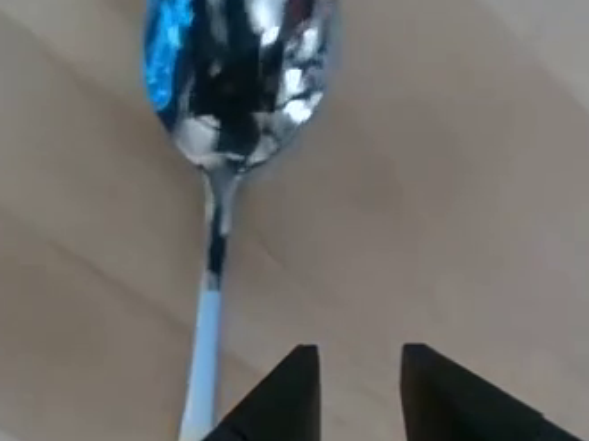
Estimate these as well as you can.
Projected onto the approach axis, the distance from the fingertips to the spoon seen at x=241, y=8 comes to 0.7 inches.
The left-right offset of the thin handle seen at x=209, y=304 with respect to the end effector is 1.3 inches to the left.
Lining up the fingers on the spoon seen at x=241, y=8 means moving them 0.9 inches to the left and 2.5 inches up.
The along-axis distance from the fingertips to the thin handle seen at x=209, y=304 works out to 1.2 inches.
